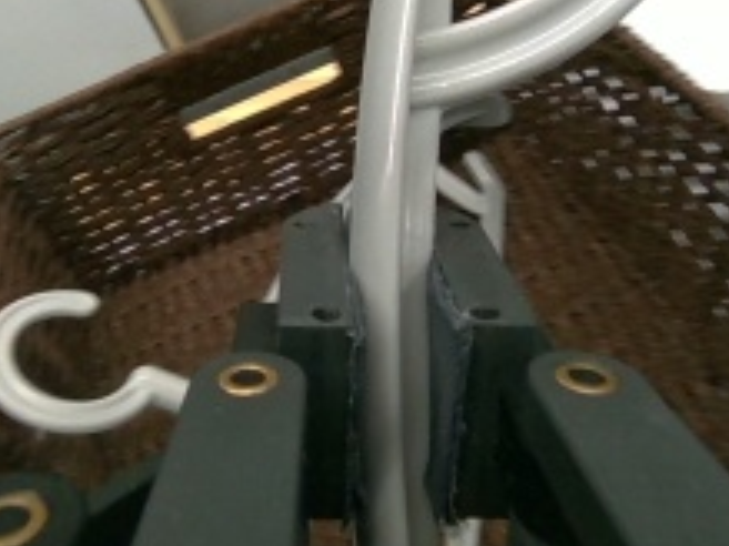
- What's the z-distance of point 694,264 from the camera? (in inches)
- 11.0 in
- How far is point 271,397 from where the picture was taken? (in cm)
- 7.0 cm
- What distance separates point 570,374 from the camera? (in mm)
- 76 mm
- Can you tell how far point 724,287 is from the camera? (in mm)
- 266 mm
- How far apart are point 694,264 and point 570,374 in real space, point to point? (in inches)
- 8.9 in
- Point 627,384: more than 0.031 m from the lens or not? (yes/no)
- Yes
